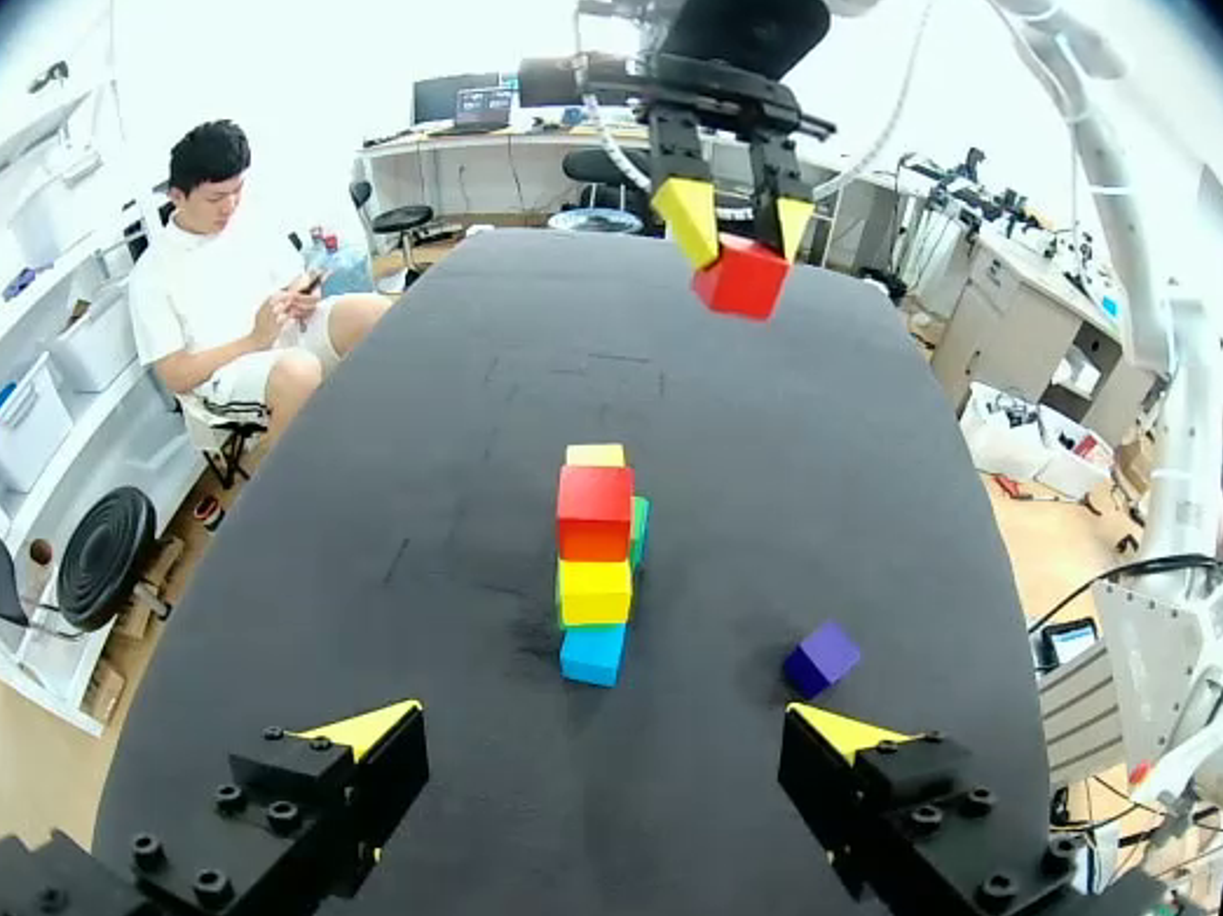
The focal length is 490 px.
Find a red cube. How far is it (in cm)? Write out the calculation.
Location: (591, 490)
Opposite edges: (593, 562), (596, 468)
Size in pixels = sqrt((596 - 593)^2 + (562 - 468)^2) = 94 px
Actual size ≈ 4.0 cm
Distance from the camera = focal length * actual size / size in pixels = 490 * 4.0 / 94 = 20.9 cm
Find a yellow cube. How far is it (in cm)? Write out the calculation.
Location: (591, 589)
Opposite edges: (558, 593), (631, 593)
Size in pixels = 631 - 558 = 73 px
Actual size ≈ 3.2 cm
Distance from the camera = focal length * actual size / size in pixels = 490 * 3.2 / 73 = 21.5 cm
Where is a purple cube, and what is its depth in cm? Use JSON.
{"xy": [821, 661], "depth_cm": 25.4}
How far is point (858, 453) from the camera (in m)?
0.402
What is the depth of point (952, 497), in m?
0.376
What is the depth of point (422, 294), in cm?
55.7
